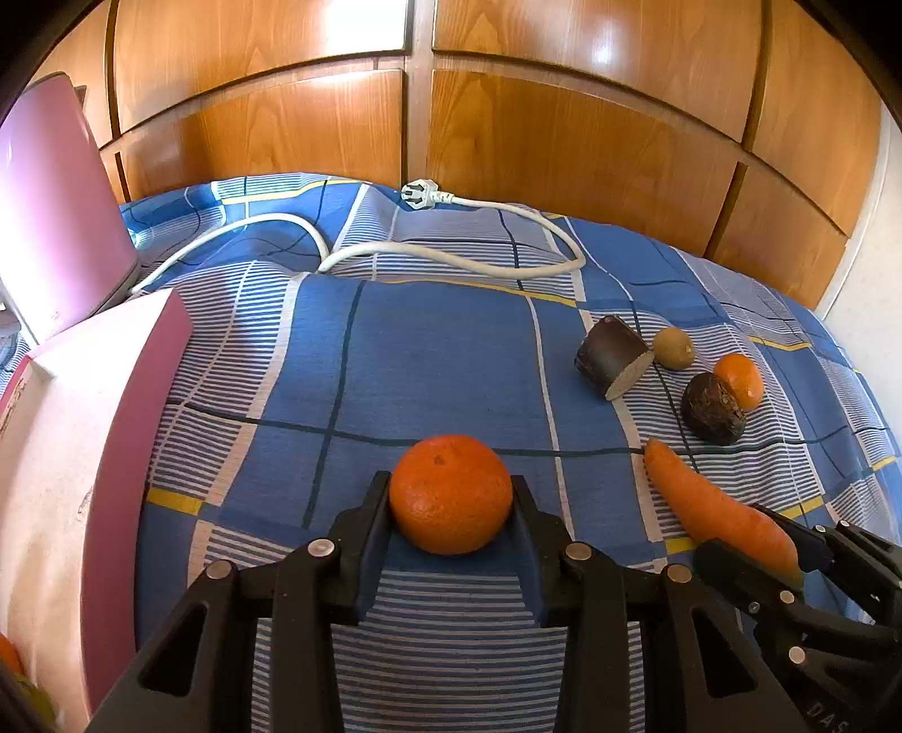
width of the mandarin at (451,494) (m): 0.037
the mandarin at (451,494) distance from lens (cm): 9.2
